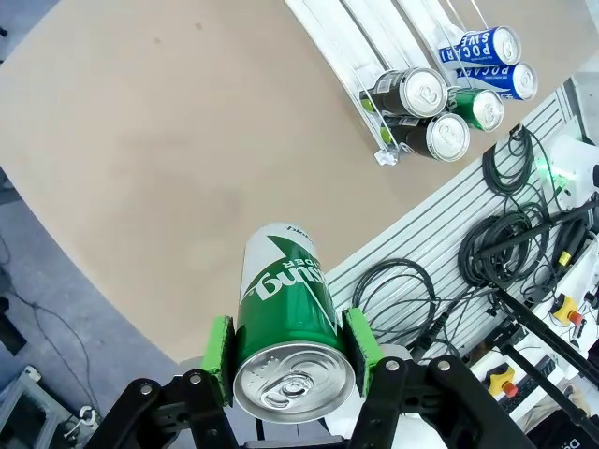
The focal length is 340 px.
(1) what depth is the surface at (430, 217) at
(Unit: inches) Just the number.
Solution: 27.7
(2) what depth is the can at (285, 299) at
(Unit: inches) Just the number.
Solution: 5.5
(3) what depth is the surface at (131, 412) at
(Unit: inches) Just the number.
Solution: 3.3
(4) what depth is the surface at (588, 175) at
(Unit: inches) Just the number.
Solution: 23.4
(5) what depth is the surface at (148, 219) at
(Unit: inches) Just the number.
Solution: 18.0
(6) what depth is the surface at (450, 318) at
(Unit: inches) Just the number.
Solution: 31.7
